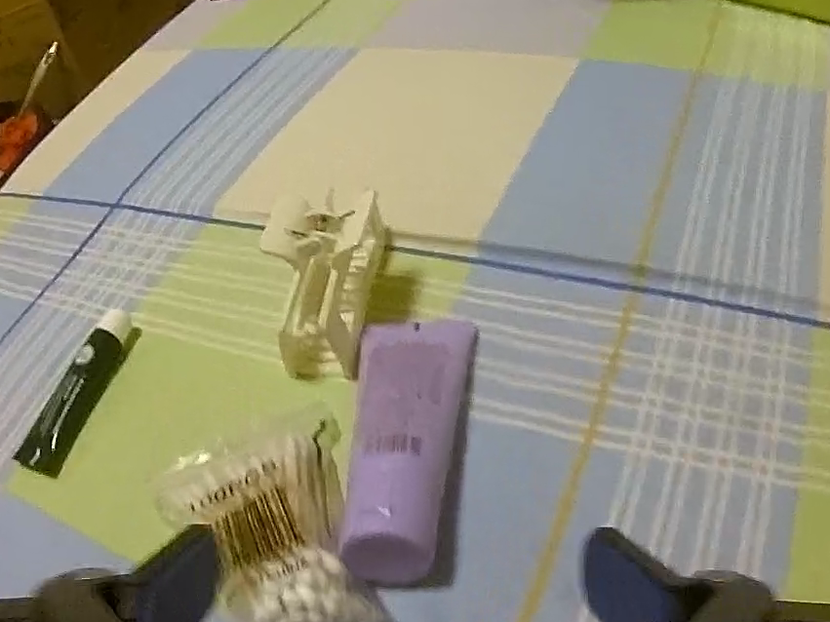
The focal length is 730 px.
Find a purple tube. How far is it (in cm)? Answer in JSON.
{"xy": [410, 364], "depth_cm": 26.2}
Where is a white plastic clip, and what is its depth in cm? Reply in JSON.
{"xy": [334, 250], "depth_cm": 27.4}
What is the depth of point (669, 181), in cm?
31.2
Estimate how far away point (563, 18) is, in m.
0.425
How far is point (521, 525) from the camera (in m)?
0.226
